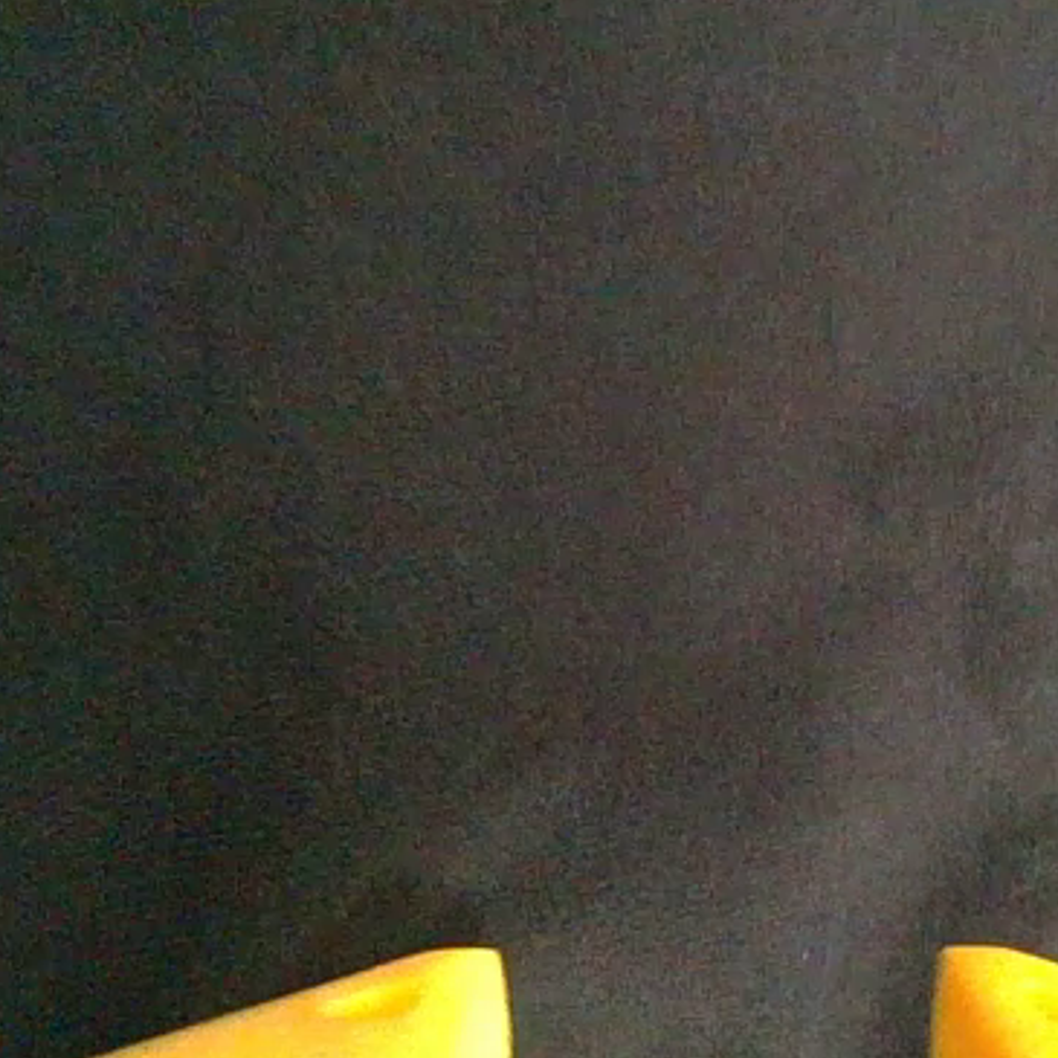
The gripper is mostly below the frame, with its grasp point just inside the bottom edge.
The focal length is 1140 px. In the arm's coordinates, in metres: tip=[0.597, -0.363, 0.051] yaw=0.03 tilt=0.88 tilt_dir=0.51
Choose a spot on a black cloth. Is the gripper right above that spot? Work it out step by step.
Black cloth: pixel (607, 436)
Going straight down, the gripper lands at: (542, 937)
Offset right in the image ≈ 0.007 m
Offset up in the image ≈ 0.048 m
Image right, in the arm's axes = (cos(yaw), sin(yaw)) = (cos(0.03), sin(0.03)) = (1.000, 0.030)
Image up, in the arm's axes = (-sin(yaw), cos(yaw)) = (-0.030, 1.000)
Move = offset right · image right + offset up · image up = 0.007 · (1.000, 0.030) + 0.048 · (-0.030, 1.000) = (0.006, 0.048) m
New position = tip + move = (0.597, -0.363) + (0.006, 0.048) = (0.603, -0.315) m
Length of the move = √(0.006² + 0.048²) = 0.048 m
Lined up (within 0.02 m)? 0.048 ≥ 0.02, so no
